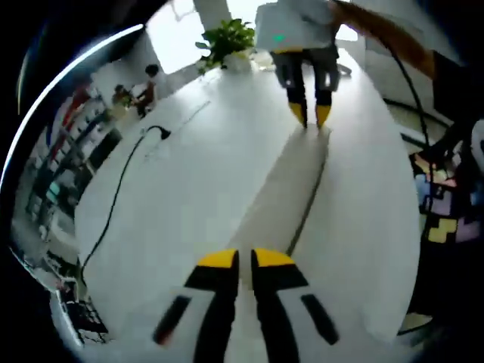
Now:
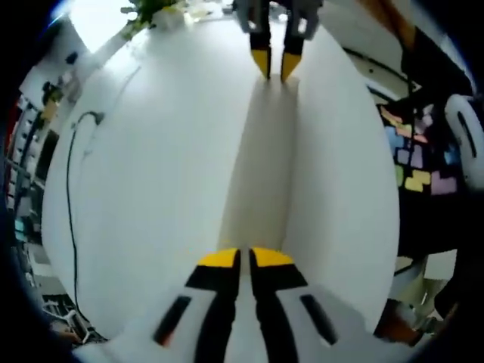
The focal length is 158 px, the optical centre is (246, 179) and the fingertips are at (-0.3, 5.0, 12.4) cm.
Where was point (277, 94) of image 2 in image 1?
[311, 140]
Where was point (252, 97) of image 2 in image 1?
[289, 140]
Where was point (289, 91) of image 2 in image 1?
[322, 138]
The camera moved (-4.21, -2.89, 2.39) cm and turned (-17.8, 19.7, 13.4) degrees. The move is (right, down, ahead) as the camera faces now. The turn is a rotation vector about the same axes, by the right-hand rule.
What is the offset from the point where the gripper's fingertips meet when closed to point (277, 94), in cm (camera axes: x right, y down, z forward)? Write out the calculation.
In image 1: (311, 140)
Lens distortion: noticeable, but triangulation still works here
Corrected for the turn = (311, 140) rotated by (17.8, -19.7, -13.4) degrees = (241, 77)
Disparity in x = 241 - 277 = -36 px
Pixels from centre = 241 - 246 = -5 px
Depth = (focal length * move right - pixels from centre * move ahead) / disparity = (158 * (-4.21) - (-5) * 2.39) / (-36) = (-665.18 - (-11.95)) / (-36) = -653.23 / (-36) = 18.1 cm
Right of the camera ~ 4.0 cm
Down from the camera ~ -11.0 cm
From the fingertips = (right, down, depth) - fingertips = (4.0, -11.0, 18.1) - (-0.3, 5.0, 12.4) = (4.3, -16.0, 5.7) cm
Would the fingertips close on that exact spot? no
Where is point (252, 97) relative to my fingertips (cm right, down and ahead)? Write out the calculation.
In image 1: (289, 140)
Lens distortion: small
Corrected for the turn = (289, 140) rotated by (17.8, -19.7, -13.4) degrees = (218, 80)
Disparity in x = 218 - 252 = -34 px
Pixels from centre = 218 - 246 = -28 px
Depth = (focal length * move right - pixels from centre * move ahead) / disparity = (158 * (-4.21) - (-28) * 2.39) / (-34) = (-665.18 - (-66.92)) / (-34) = -598.26 / (-34) = 17.6 cm
Right of the camera ~ 0.8 cm
Down from the camera ~ -10.1 cm
From the fingertips = (right, down, depth) - fingertips = (0.8, -10.1, 17.6) - (-0.3, 5.0, 12.4) = (1.1, -15.1, 5.2) cm
Would the fingertips close on that exact spot? no
